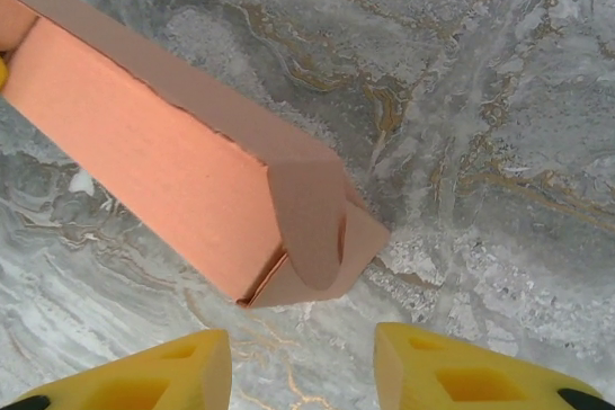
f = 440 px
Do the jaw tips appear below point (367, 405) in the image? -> No.
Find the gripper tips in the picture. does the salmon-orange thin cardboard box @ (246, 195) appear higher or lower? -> Higher.
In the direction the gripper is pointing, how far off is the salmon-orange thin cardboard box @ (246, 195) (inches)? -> 1.6 inches.
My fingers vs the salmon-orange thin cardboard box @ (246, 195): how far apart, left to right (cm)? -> 1.5 centimetres to the left.
